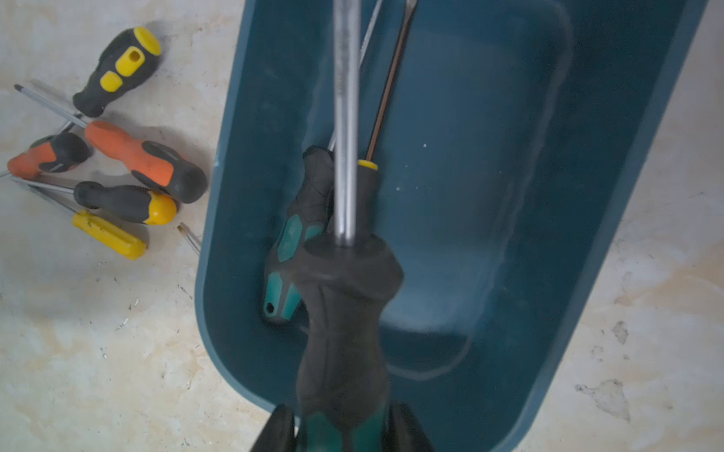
Looking at the spot at <499, 57> and the spot at <148, 0>, the one further back is the spot at <148, 0>.
Between the spot at <416, 443> and the spot at <179, 12>, the nearer to the camera turns out to be the spot at <416, 443>.
Out of the spot at <431, 238> and the spot at <195, 366>, the one further from the camera is the spot at <195, 366>.
A string stretched from the spot at <441, 359> to the spot at <416, 443> would measure twelve centimetres.
The segment joining the spot at <195, 366> and the spot at <431, 238> has a length of twenty-one centimetres.
